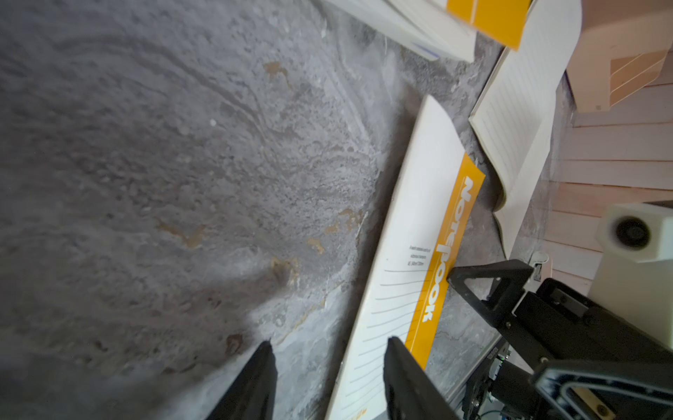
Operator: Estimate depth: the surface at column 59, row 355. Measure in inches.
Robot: 2.5 inches
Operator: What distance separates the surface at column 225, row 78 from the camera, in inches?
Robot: 3.0 inches
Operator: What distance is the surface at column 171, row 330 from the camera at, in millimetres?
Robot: 79 millimetres
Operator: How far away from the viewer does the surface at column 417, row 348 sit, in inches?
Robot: 8.0 inches
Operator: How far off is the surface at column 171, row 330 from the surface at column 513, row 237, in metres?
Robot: 0.421 metres
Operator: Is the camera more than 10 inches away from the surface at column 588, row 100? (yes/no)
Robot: yes
